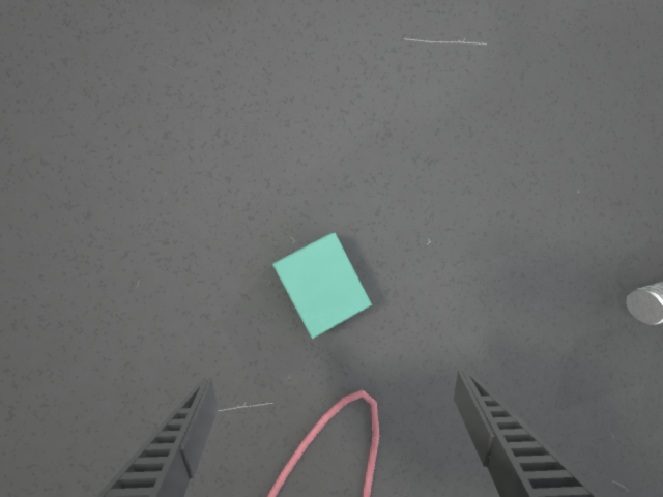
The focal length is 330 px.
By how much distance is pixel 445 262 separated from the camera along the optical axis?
0.181m

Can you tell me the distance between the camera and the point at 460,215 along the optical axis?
182 mm

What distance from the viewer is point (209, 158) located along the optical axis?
0.160m

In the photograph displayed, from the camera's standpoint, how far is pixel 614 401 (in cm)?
19.9

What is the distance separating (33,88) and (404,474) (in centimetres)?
26.3

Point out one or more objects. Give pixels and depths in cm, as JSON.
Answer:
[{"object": "block", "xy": [322, 285], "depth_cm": 15.2}]

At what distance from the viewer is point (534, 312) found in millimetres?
190

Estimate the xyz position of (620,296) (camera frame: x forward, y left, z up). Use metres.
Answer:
(0.200, -0.176, -0.029)

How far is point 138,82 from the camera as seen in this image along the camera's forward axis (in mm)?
155

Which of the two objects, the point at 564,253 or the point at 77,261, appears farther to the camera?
the point at 564,253

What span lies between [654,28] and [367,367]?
271 mm

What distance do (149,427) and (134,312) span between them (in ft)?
0.182

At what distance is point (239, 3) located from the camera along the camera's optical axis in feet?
0.533

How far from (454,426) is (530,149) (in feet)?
0.535

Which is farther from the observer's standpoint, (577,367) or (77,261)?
(577,367)

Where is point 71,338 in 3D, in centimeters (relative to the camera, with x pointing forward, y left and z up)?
(15.1, 12.0, -4.1)

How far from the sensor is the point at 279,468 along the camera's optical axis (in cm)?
16.6
